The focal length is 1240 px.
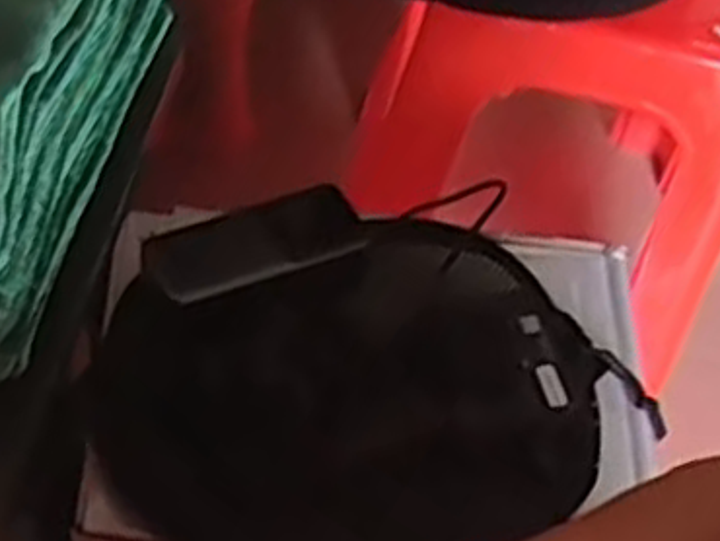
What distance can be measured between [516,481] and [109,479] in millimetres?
217

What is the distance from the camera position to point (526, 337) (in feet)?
2.292

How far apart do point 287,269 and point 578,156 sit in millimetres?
856

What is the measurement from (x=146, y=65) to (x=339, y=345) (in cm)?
27.3

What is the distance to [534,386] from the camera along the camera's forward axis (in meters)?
0.693

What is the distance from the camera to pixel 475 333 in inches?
27.52

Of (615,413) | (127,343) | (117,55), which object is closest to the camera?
(117,55)

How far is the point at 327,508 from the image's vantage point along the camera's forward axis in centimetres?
65.2

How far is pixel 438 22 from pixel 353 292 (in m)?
0.327

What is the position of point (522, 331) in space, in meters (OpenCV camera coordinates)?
(0.089, 0.034, 0.702)

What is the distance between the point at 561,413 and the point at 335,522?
14.0 centimetres

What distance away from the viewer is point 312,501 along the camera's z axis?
650 millimetres

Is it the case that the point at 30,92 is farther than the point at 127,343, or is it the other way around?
the point at 127,343

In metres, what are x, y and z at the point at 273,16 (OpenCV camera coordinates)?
(-0.111, -0.321, 1.576)

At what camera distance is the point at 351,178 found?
5.267 ft

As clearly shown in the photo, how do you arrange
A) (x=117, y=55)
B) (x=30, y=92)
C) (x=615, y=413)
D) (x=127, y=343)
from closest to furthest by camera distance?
(x=30, y=92), (x=117, y=55), (x=127, y=343), (x=615, y=413)

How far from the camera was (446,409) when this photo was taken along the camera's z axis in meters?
0.680

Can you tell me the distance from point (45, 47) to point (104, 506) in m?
0.340

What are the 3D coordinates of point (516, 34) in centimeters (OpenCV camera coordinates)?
(11.1, -17.0, 91.7)

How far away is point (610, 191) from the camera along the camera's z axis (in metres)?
1.563

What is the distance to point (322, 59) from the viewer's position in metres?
1.491
